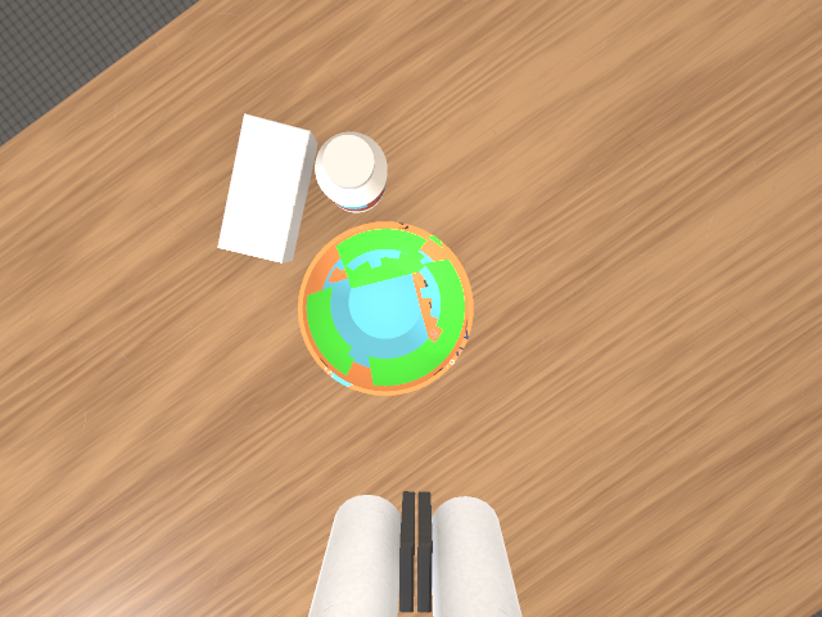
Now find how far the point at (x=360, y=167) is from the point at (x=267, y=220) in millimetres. 94
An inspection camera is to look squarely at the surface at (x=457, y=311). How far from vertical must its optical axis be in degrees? 65
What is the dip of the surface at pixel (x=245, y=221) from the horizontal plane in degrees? 0
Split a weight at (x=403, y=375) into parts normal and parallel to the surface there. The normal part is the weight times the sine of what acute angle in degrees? 25
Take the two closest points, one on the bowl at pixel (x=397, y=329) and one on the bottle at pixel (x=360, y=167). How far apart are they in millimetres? 12
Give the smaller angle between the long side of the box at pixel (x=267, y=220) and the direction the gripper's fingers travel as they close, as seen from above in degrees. 77
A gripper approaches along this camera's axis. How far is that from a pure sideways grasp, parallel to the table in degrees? 82
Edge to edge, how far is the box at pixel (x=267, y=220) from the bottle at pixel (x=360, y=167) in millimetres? 12
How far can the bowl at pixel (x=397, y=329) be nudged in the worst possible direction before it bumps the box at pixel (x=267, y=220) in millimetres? 19
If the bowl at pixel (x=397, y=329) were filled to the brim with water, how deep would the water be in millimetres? 49
